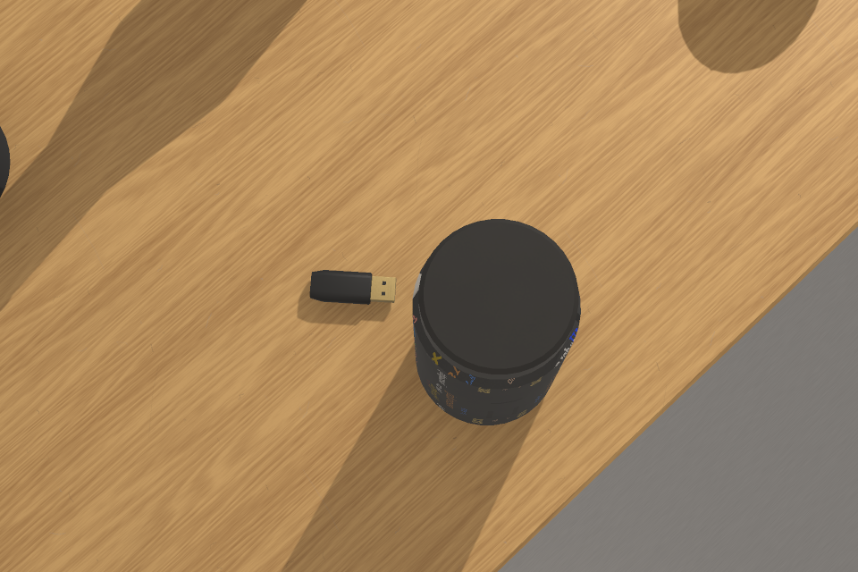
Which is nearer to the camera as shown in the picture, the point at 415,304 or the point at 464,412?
the point at 415,304

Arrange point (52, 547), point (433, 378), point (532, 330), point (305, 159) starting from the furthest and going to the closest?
1. point (305, 159)
2. point (52, 547)
3. point (433, 378)
4. point (532, 330)

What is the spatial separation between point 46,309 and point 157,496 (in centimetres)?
11.0

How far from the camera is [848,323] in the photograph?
1.416 metres

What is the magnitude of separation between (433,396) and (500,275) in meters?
0.118

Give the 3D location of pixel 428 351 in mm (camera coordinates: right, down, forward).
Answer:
(0, 27, 534)

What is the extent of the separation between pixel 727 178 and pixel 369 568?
0.265 metres

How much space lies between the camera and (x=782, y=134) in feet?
2.211

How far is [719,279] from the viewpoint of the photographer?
2.150ft

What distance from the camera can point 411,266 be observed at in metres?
0.657

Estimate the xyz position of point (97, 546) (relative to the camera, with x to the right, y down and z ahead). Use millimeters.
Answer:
(-157, 124, 625)

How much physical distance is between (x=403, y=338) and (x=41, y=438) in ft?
0.597

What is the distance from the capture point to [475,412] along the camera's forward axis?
0.596 meters

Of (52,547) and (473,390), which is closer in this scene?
(473,390)

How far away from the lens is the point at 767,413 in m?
1.392

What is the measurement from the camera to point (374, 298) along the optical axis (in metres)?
0.646

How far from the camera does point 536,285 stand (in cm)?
52.1
